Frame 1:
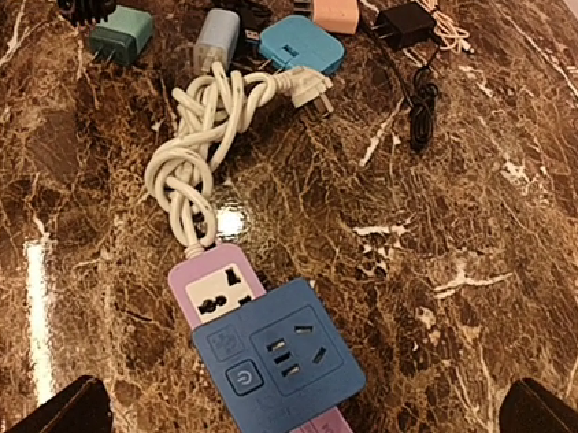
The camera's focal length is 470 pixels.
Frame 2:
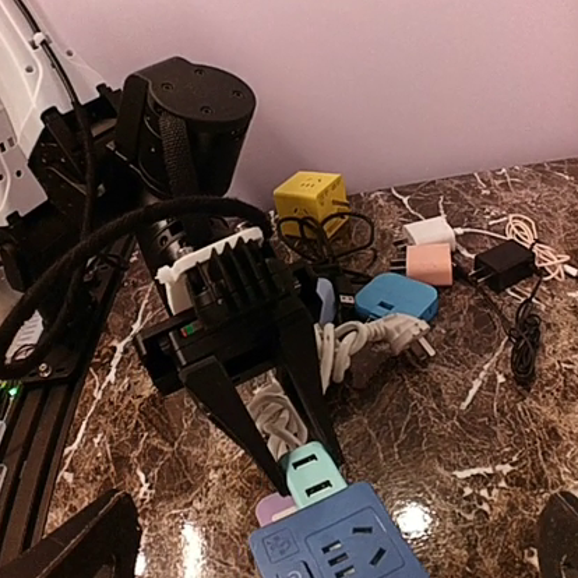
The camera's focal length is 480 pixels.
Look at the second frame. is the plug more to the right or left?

right

